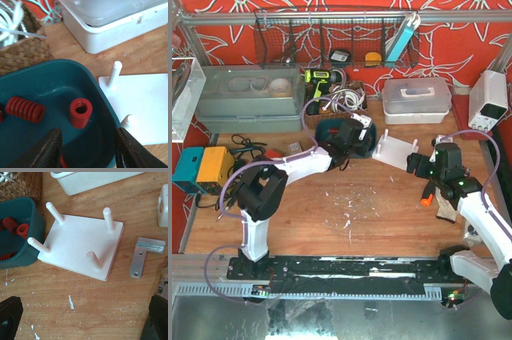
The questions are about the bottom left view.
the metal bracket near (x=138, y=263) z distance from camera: 9.3 inches
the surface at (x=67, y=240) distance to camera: 11.6 inches
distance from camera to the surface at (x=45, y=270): 11.8 inches
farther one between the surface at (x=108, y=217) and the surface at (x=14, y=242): the surface at (x=14, y=242)
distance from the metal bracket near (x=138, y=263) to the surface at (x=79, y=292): 4.8 inches
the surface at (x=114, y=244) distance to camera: 10.1 inches
